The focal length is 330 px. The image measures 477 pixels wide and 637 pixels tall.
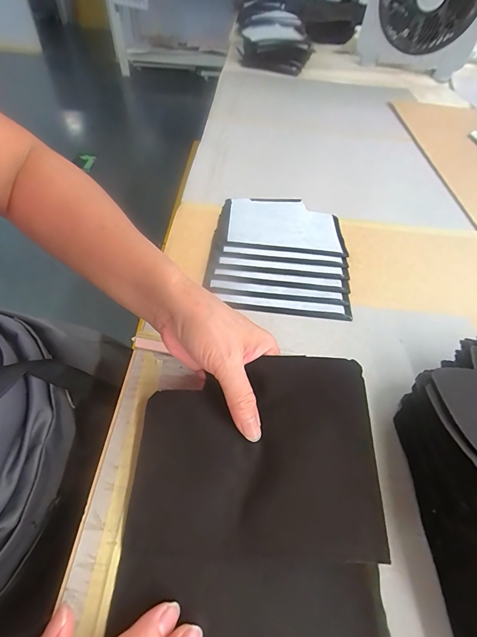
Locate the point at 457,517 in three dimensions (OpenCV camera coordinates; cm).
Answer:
(14.9, 13.5, 22.1)

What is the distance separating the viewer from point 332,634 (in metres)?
0.193

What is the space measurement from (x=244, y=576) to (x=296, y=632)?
4.0 cm

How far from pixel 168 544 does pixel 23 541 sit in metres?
0.132

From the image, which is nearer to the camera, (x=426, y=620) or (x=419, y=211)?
(x=426, y=620)

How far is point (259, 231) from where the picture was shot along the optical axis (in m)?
0.449

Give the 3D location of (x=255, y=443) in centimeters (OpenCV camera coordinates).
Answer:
(1.2, 9.3, 24.3)

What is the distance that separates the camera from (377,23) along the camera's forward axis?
1283 millimetres

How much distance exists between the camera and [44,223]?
298 mm

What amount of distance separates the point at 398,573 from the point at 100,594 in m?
0.196

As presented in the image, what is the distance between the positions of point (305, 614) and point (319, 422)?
112mm

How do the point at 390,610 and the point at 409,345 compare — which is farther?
the point at 409,345

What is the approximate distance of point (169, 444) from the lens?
0.248 m

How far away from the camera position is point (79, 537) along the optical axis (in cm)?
22.1

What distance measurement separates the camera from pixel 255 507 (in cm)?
22.6

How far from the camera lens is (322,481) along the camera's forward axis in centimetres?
22.5

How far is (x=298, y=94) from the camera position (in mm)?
851

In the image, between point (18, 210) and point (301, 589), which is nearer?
point (301, 589)

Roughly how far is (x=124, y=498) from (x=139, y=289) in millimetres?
156

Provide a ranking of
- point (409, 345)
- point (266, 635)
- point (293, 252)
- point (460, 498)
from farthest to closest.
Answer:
point (293, 252) → point (409, 345) → point (460, 498) → point (266, 635)

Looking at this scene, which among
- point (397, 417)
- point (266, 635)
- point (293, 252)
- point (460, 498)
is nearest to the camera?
point (266, 635)

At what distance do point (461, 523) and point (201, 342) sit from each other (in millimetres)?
214

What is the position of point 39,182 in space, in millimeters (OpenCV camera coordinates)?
(-177, -121, 291)
